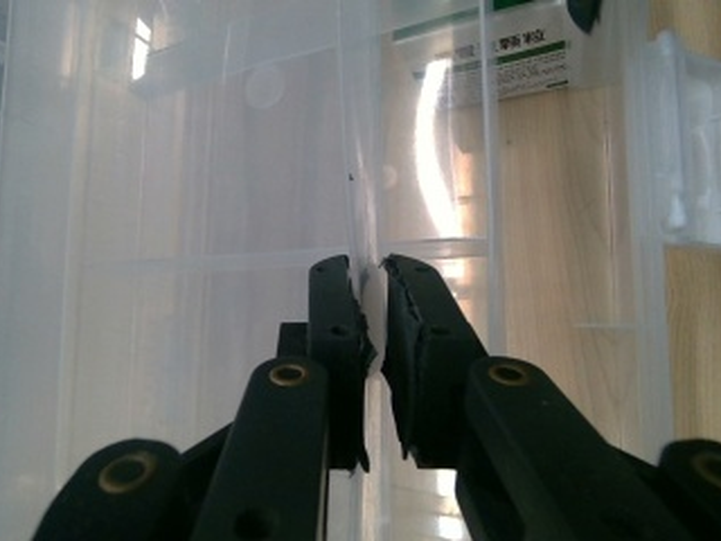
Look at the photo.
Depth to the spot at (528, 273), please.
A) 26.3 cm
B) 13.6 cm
A)

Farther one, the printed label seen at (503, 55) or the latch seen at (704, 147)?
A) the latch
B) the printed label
B)

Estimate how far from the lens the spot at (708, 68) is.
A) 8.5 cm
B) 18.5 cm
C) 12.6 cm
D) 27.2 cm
B)

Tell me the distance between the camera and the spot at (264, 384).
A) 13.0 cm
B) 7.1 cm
B)

